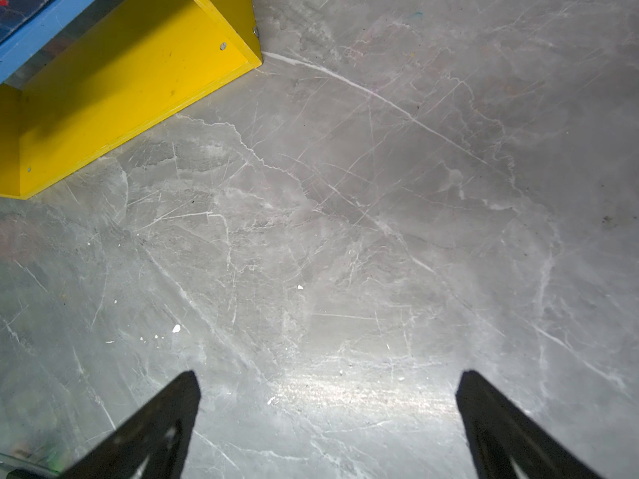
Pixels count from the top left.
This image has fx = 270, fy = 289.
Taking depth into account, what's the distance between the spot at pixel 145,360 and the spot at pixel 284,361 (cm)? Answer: 20.6 centimeters
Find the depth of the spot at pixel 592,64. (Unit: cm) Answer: 19.7 centimeters
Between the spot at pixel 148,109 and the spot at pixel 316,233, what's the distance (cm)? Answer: 30.0 centimeters
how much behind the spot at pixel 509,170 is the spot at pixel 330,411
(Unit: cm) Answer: 4.6 centimeters
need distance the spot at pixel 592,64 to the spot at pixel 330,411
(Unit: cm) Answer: 35.1 centimeters
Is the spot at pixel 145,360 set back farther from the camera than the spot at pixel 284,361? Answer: Yes
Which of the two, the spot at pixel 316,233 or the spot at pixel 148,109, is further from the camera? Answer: The spot at pixel 148,109
